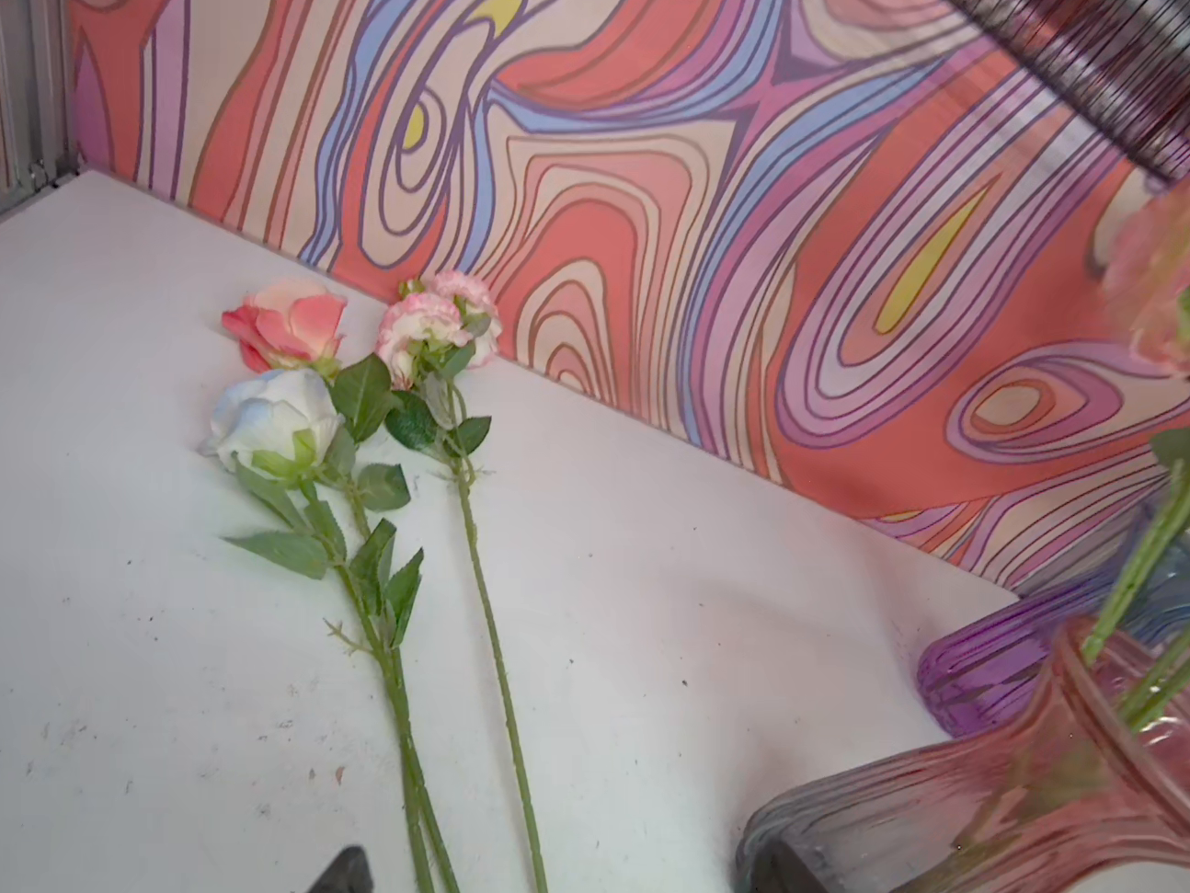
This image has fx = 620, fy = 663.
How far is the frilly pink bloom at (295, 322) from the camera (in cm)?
40.8
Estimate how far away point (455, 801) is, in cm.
31.3
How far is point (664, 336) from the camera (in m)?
0.637
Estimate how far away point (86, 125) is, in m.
0.513
